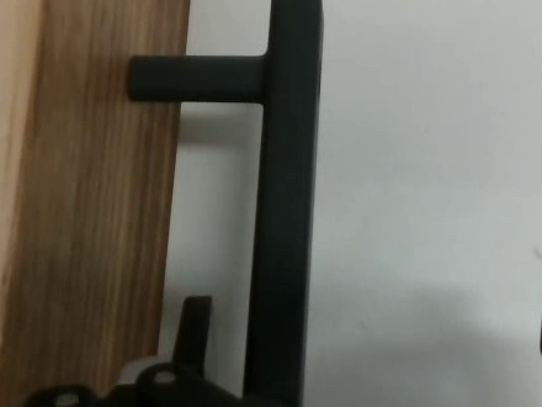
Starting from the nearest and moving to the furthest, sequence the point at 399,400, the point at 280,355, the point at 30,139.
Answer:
the point at 30,139
the point at 280,355
the point at 399,400

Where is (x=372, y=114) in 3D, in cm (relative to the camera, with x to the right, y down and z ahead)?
(3.4, -3.0, 24.9)

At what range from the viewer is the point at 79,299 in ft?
0.588

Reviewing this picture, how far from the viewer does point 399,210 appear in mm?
239

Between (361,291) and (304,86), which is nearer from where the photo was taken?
(304,86)

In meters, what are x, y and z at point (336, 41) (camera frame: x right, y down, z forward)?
(0.023, -0.056, 0.258)

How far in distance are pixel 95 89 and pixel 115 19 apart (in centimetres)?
2.4

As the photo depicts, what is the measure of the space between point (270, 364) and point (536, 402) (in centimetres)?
8.6

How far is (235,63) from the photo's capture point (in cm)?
20.1

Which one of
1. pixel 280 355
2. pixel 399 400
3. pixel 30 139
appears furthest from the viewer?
pixel 399 400

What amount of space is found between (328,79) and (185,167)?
5.7 centimetres

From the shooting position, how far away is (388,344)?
229 mm

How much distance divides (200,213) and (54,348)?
91 millimetres

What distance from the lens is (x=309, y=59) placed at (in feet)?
0.653

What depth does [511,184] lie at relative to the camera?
23.6cm

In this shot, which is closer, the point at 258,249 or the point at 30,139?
the point at 30,139

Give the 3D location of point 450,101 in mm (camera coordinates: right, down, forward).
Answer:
(58, -33, 246)

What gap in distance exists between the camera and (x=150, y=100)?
0.208 metres

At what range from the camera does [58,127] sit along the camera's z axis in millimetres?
167

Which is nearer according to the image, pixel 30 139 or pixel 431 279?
pixel 30 139

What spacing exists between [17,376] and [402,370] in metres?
0.120

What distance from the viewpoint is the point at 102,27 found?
0.623ft

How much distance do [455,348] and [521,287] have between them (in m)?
0.027
